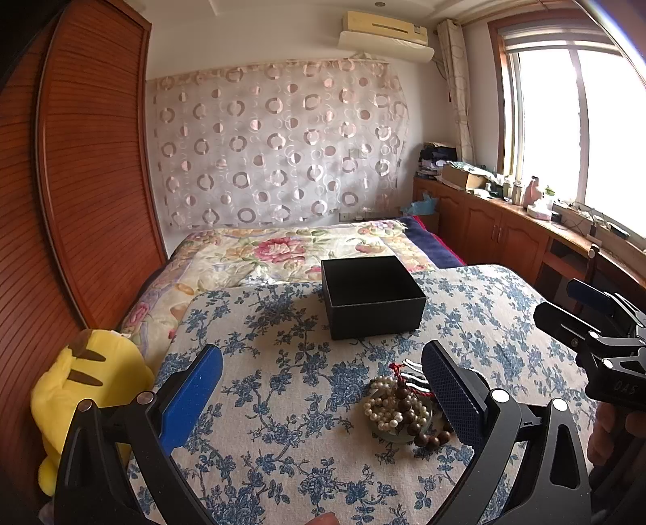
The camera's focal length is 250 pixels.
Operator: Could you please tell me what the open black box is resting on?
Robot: The blue-and-white floral cloth.
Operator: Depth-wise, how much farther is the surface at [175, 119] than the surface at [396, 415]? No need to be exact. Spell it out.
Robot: one hundred thirty-three centimetres
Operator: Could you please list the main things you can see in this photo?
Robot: I can see an open box, beaded jewellery on a small dish, floral cloths, a bed, a yellow plush toy, wooden cabinets, a window, a curtain, an air conditioner and grippers.
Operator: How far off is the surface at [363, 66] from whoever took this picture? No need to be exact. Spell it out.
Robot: one hundred fifty-eight centimetres
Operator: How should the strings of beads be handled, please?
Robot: Gently, without tugging the strings.
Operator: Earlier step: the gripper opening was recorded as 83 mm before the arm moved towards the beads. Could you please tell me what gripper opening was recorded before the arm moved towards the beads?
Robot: 83 mm.
